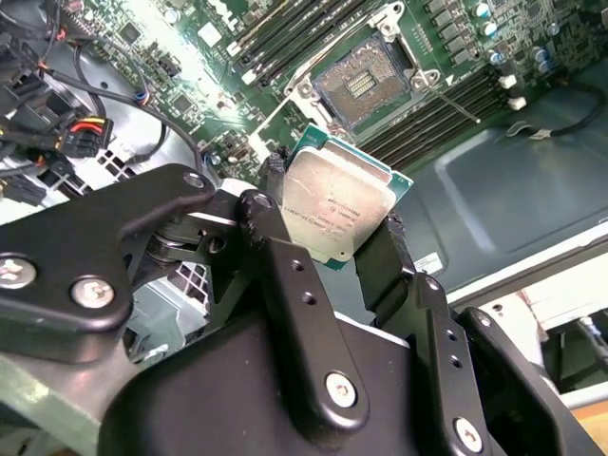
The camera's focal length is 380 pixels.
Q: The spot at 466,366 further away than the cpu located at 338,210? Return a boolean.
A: false
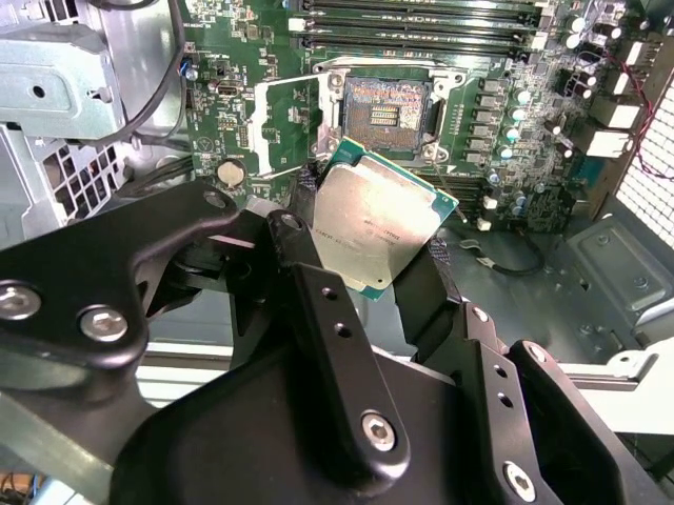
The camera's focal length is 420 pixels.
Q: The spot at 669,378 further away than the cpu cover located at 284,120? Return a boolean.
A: false
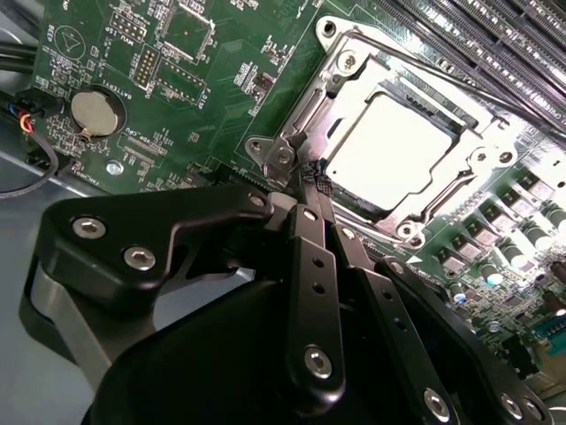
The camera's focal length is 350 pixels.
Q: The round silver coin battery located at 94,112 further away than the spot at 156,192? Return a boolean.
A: true
